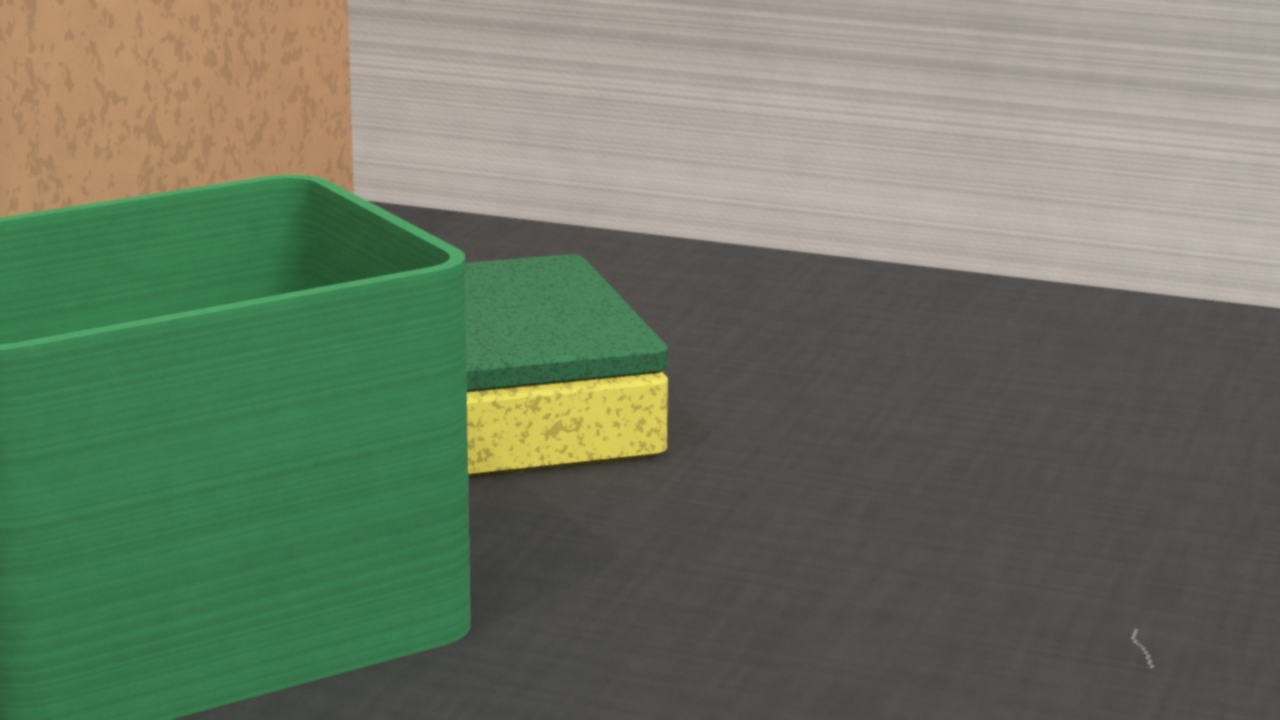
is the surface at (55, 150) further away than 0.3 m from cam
Yep.
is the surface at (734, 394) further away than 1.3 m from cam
Nope.
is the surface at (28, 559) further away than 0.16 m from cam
Yep.
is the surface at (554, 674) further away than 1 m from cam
Nope.
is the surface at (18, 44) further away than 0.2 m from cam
Yep.
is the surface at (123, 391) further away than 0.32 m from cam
Yep.
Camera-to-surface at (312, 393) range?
Approximately 0.417 m.
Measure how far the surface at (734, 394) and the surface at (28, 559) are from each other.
Approximately 0.209 m.
